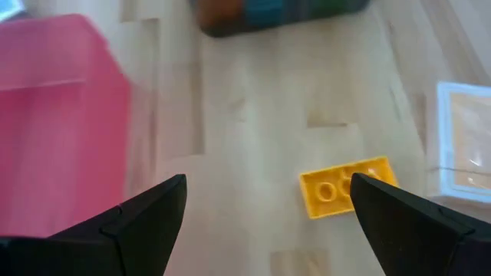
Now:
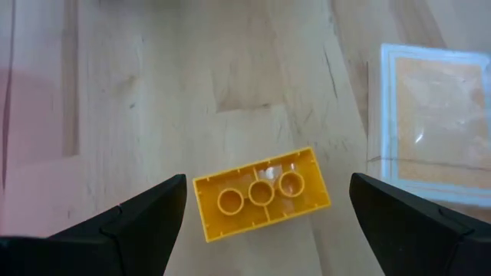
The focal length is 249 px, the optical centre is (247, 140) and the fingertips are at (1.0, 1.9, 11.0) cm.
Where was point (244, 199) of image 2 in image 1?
[336, 191]
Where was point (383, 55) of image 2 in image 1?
[439, 91]
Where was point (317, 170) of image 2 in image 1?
[391, 174]
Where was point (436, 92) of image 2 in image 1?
[484, 120]
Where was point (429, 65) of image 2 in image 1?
[478, 100]
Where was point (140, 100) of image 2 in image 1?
[249, 117]
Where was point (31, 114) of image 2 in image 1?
[171, 122]
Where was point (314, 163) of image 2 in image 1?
[389, 168]
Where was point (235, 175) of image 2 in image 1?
[330, 173]
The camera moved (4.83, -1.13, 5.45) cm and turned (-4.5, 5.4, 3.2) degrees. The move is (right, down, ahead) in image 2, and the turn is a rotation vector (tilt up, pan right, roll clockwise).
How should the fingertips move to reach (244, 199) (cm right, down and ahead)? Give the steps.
Match in image 1: (336, 191)
Lens distortion: small
With the camera's turn undone = (336, 191) rotated by (4.5, -5.4, -3.2) degrees = (311, 166)
Parallax in x = 311 - 244 = 67 px
Pixels from centre = 311 - 247 = 64 px
Depth = (focal length × move right - pixels from centre × move ahead) / parallax = (249 × 4.83 - 64 × 5.45) / 67 = (1202.67 - 348.8) / 67 = 853.87 / 67 = 12.7 cm
Right of the camera = (x - centre x) × depth / focal length = (244 - 247) × 12.7 / 249 = -0.2 cm
Down from the camera = (y - centre y) × depth / focal length = (199 - 140) × 12.7 / 249 = 3.0 cm
Offset = (right, down, depth) - fingertips = (-0.2, 3.0, 12.7) - (1.0, 1.9, 11.0) = (-1.2, 1.1, 1.7) cm
If I closed now, would that point be between the fingertips? maybe
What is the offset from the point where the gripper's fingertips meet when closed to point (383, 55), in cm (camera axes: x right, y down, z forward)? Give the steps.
Match in image 1: (439, 91)
Lens distortion: small, but there's too little parallax to triangulate reliably
Estimated depth ≈ 14.7 cm
Right of the camera = (x - centre x) × depth / focal length = (383 - 247) × 14.7 / 249 = 8.0 cm
Down from the camera = (y - centre y) × depth / focal length = (55 - 140) × 14.7 / 249 = -5.0 cm
Offset = (right, down, depth) - fingertips = (8.0, -5.0, 14.7) - (1.0, 1.9, 11.0) = (7.0, -6.9, 3.7) cm
If I closed now, would that point be between the fingertips? no
